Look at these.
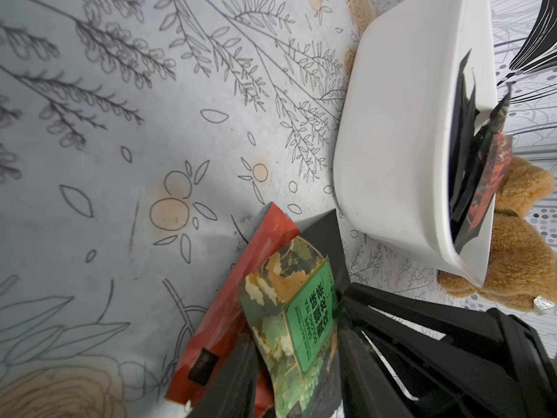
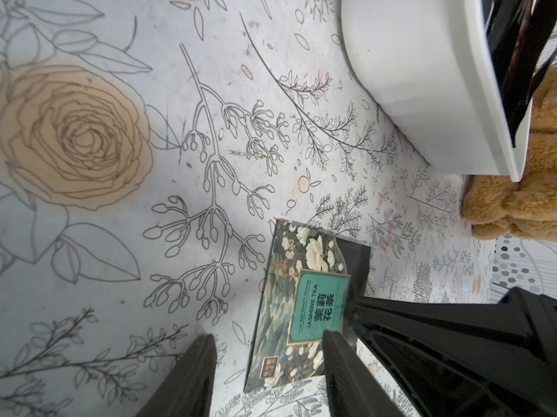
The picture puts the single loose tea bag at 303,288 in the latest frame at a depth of 135 mm.
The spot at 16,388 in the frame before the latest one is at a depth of 63 mm.
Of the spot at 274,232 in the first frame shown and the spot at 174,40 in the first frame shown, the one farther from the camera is the spot at 274,232 in the first frame shown.
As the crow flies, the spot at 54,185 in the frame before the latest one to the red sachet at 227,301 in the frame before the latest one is 64 mm.
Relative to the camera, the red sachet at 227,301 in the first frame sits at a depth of 97 mm.
